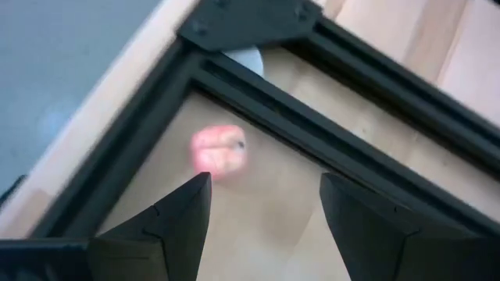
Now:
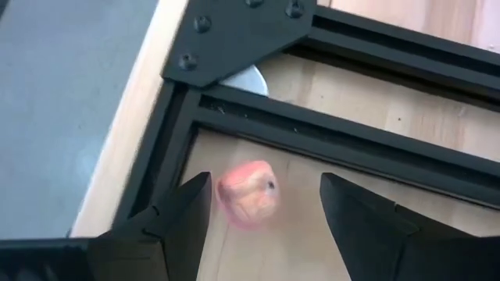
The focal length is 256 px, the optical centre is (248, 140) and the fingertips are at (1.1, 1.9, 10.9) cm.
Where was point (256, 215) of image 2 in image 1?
[224, 167]
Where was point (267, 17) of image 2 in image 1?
[277, 10]
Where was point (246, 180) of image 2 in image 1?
[219, 136]
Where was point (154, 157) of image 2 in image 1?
[144, 105]
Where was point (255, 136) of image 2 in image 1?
[245, 109]
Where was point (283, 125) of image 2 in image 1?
[271, 106]
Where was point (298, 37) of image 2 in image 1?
[299, 35]
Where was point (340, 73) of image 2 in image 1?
[326, 78]
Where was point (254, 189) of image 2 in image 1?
[226, 144]
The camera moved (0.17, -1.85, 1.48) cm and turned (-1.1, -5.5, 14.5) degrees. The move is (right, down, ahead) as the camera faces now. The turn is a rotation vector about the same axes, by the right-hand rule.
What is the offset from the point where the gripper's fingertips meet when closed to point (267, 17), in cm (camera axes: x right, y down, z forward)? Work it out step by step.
In image 1: (277, 10)
Lens distortion: small
Corrected for the turn = (277, 10) rotated by (1.1, 5.5, -14.5) degrees = (267, -4)
Parallax in y = -4 - 17 = -21 px
Pixels from centre = -4 - 140 = -144 px
Depth = (focal length × move down - pixels from centre × move ahead) / parallax = (256 × (-1.85) - (-144) × 1.48) / (-21) = (-473.6 - (-213.12)) / (-21) = -260.48 / (-21) = 12.4 cm
Right of the camera = (x - centre x) × depth / focal length = (267 - 248) × 12.4 / 256 = 0.9 cm
Down from the camera = (y - centre y) × depth / focal length = (17 - 140) × 12.4 / 256 = -6.0 cm
From the fingertips = (right, down, depth) - fingertips = (0.9, -6.0, 12.4) - (1.1, 1.9, 10.9) = (-0.2, -7.9, 1.5) cm
Between the fingers? no
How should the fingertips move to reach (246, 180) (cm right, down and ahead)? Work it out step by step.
In image 1: (219, 136)
Lens distortion: small
Corrected for the turn = (219, 136) rotated by (1.1, 5.5, -14.5) degrees = (243, 135)
Parallax in y = 135 - 180 = -45 px
Pixels from centre = 135 - 140 = -5 px
Depth = (focal length × move down - pixels from centre × move ahead) / parallax = (256 × (-1.85) - (-5) × 1.48) / (-45) = (-473.6 - (-7.4)) / (-45) = -466.2 / (-45) = 10.4 cm
Right of the camera = (x - centre x) × depth / focal length = (246 - 248) × 10.4 / 256 = -0.1 cm
Down from the camera = (y - centre y) × depth / focal length = (180 - 140) × 10.4 / 256 = 1.6 cm
From the fingertips = (right, down, depth) - fingertips = (-0.1, 1.6, 10.4) - (1.1, 1.9, 10.9) = (-1.2, -0.3, -0.5) cm
Between the fingers? yes
